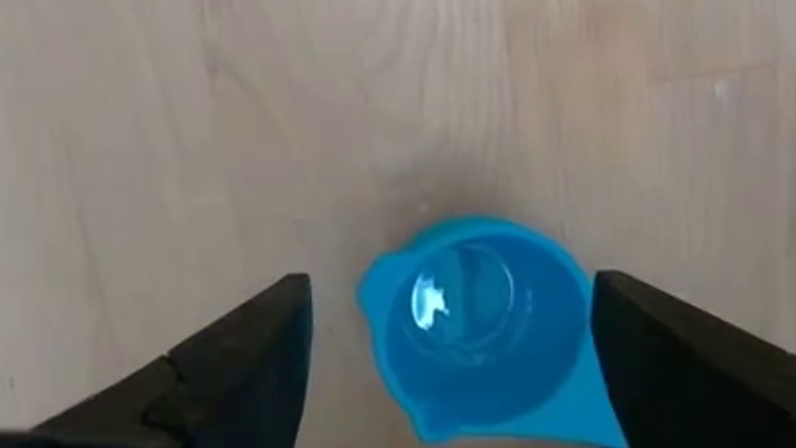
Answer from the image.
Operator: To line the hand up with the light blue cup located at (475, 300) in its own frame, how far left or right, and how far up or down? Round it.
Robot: Right by 2 cm / down by 6 cm.
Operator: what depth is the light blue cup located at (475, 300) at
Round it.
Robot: 22 cm.
